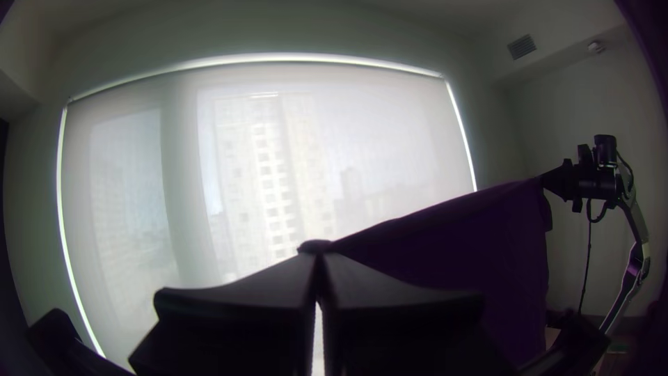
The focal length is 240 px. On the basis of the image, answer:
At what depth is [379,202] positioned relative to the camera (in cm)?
85.4

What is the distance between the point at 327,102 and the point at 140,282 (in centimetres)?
91.4

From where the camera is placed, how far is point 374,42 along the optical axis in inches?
36.06

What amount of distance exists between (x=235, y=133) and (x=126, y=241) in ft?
1.711

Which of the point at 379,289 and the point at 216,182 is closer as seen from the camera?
the point at 379,289

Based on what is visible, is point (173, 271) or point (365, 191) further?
point (365, 191)

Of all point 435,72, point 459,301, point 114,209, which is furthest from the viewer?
point 435,72

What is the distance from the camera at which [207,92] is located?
70.7cm

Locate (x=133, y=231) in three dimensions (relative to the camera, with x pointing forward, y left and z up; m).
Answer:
(0.607, 0.599, -0.126)

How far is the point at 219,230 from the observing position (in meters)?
0.691

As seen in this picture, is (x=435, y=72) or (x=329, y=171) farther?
(x=435, y=72)

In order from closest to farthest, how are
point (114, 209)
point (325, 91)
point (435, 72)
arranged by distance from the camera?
point (114, 209) < point (325, 91) < point (435, 72)

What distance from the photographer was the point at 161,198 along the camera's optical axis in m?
0.646

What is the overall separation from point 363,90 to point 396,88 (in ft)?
0.579

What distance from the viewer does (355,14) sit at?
35.44 inches

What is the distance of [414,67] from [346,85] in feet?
1.343

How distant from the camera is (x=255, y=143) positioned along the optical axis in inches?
29.20

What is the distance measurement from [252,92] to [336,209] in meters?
0.493

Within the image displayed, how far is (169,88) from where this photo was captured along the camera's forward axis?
26.35 inches

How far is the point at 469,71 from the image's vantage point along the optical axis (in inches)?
43.01

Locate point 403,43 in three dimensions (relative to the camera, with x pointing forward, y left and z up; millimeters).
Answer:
(967, -430, 739)

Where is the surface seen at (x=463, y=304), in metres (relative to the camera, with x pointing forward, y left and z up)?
(0.037, -0.028, -0.022)

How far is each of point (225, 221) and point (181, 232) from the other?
15.4cm
